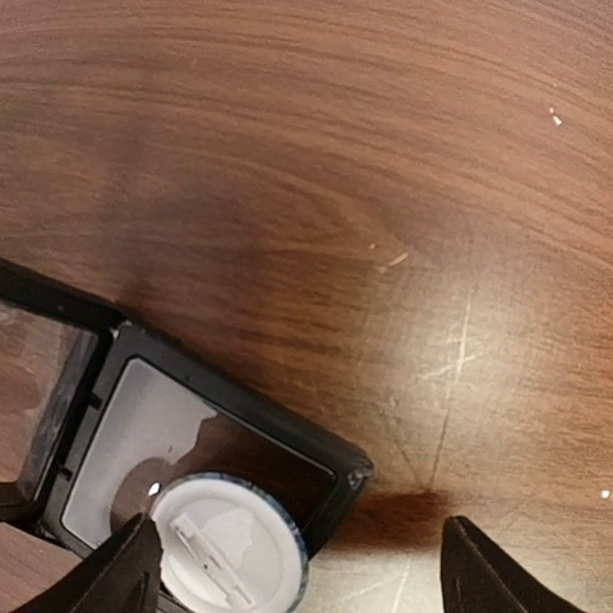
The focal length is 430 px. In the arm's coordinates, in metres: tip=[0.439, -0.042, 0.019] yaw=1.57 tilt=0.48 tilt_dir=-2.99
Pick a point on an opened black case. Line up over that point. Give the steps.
Opened black case: pixel (261, 414)
Where the gripper would land: (300, 542)
Error right in the image ≈ -0.010 m
Error up in the image ≈ 0.032 m
Image right, in the arm's axes = (cos(yaw), sin(yaw)) = (cos(1.57), sin(1.57)) = (0.001, 1.000)
Image up, in the arm's axes = (-sin(yaw), cos(yaw)) = (-1.000, 0.001)
Move = error right · image right + error up · image up = -0.010 · (0.001, 1.000) + 0.032 · (-1.000, 0.001) = (-0.032, -0.010) m
Goal = tip + move = (0.439, -0.042) + (-0.032, -0.010) = (0.407, -0.052) m
Length of the move = √((-0.032)² + (-0.010)²) = 0.034 m
Lined up before the move (within 0.02 m)? 0.034 ≥ 0.02, so no
